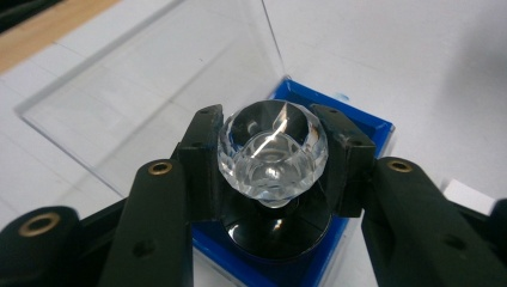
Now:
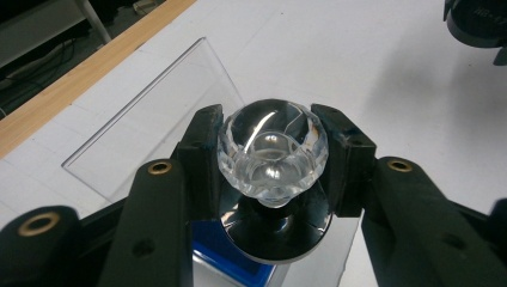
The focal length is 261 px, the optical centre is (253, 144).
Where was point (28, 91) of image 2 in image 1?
hidden
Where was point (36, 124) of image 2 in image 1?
[9, 64]
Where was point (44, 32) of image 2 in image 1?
out of view
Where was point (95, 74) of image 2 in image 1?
[88, 12]
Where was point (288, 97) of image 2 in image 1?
[330, 65]
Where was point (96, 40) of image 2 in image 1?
out of view
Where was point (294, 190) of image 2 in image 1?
moved
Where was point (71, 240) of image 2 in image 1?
on the gripper
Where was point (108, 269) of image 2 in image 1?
on the gripper
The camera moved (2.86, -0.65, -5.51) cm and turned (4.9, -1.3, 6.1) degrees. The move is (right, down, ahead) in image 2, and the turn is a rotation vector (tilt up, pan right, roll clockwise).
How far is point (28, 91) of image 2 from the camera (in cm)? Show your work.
In image 1: hidden, so can't triangulate
Depth ≈ 148.0 cm
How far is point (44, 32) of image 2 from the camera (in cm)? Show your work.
In image 1: out of view, so can't triangulate
Depth ≈ 137.2 cm
